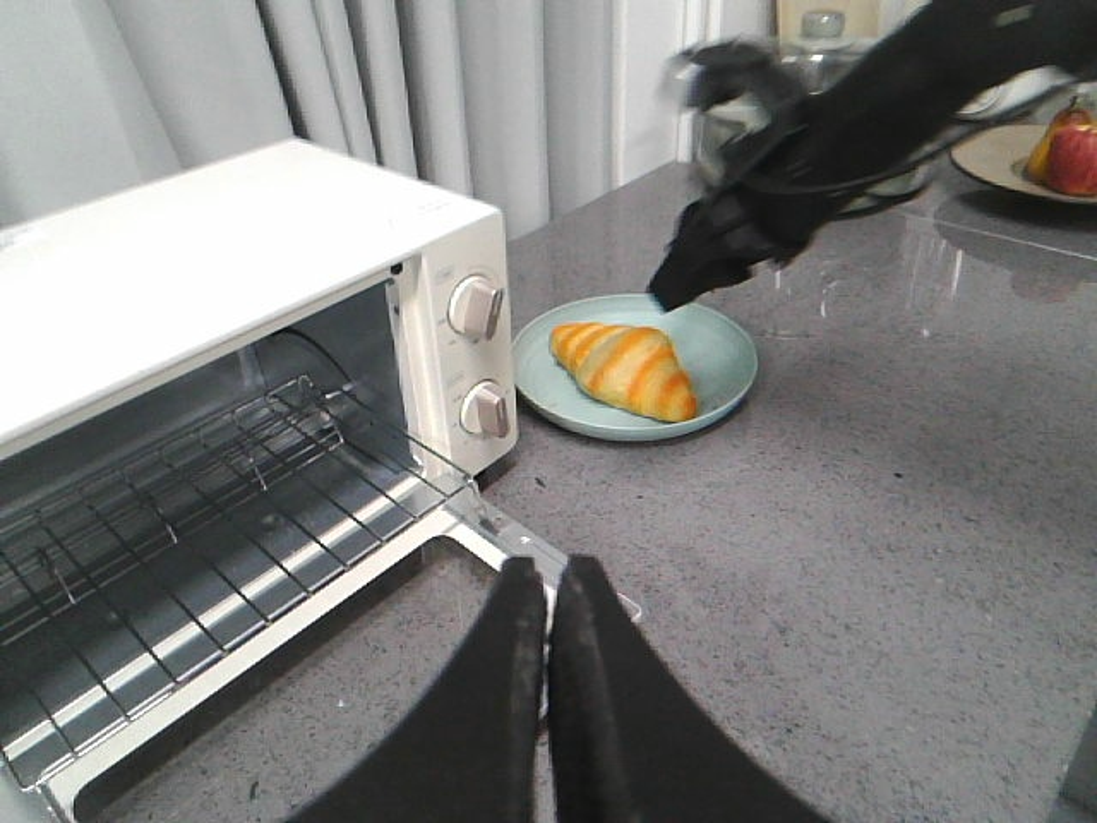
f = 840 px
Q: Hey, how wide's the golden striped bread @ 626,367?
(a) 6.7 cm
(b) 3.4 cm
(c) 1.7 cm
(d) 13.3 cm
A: (a) 6.7 cm
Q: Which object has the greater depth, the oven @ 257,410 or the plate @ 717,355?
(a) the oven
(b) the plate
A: (b) the plate
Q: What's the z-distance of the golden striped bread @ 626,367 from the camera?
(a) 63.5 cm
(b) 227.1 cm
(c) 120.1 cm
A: (a) 63.5 cm
